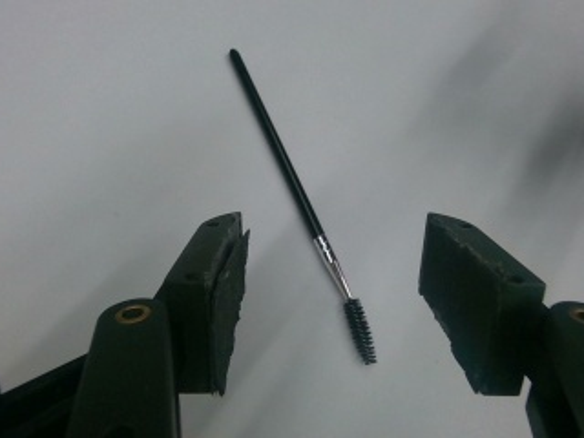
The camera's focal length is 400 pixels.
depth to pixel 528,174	223 millimeters
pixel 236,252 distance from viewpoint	95 millimeters
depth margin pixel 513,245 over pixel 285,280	32 millimeters
